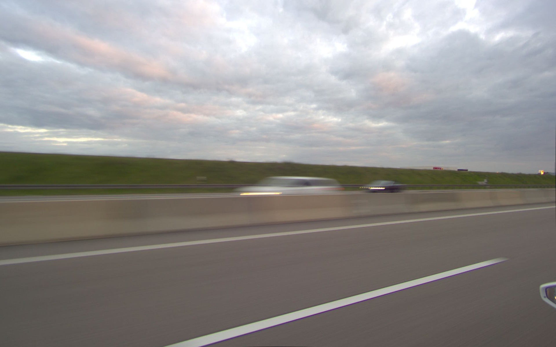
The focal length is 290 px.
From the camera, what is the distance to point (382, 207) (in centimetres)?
1095

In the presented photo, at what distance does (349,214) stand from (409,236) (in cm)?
294

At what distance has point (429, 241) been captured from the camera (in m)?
6.63

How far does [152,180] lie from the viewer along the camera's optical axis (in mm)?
27347

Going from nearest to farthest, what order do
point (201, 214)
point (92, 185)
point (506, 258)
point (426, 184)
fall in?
point (506, 258)
point (201, 214)
point (92, 185)
point (426, 184)

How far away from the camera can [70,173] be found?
80.8ft

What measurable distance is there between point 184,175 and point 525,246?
27914mm

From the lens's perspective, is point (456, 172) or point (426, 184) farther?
point (456, 172)

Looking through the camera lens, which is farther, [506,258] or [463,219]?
[463,219]

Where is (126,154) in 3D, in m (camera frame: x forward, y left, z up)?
(29.66, 15.98, 2.09)

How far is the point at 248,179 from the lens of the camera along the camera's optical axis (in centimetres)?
3244

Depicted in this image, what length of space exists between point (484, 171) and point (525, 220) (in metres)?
68.5

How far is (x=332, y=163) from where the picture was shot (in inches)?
1697

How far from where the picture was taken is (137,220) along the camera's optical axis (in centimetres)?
673

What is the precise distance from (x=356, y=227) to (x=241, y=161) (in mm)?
33525

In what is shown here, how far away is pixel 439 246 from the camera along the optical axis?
6197 millimetres

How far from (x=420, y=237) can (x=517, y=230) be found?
12.3 ft

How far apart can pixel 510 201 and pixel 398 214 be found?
33.0 feet

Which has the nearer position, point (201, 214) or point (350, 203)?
point (201, 214)

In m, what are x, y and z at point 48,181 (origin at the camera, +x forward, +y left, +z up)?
(23.12, 18.76, -0.44)

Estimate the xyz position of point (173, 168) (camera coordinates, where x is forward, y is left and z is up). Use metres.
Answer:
(29.85, 11.21, 0.68)

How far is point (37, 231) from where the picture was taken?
5.74 meters

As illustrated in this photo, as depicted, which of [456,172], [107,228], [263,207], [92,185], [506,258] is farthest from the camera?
[456,172]
